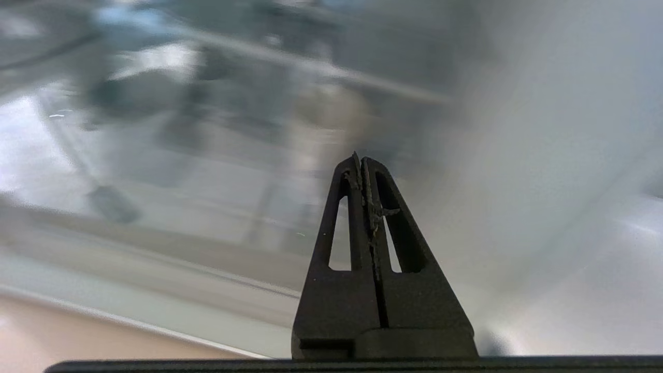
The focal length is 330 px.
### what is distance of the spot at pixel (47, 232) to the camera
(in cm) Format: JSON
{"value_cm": 29.2}

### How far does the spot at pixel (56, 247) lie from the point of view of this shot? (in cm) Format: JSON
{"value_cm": 29.4}

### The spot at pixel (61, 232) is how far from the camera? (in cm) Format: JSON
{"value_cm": 29.3}

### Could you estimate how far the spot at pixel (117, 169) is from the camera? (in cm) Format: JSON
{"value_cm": 28.6}

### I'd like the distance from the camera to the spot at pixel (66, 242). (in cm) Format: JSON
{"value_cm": 29.4}

